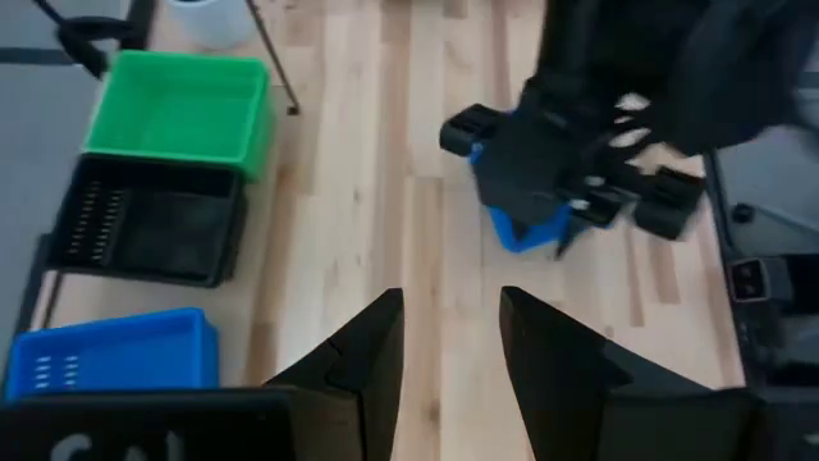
Question: To drop the black basket @ <151, 213> out of the shot soonest, which way should the camera pan, right or left?
A: right B: left
Answer: A

Question: To back away from the blue basket @ <151, 351>, should the gripper move toward the left or right side of the image?
A: right B: left
Answer: A

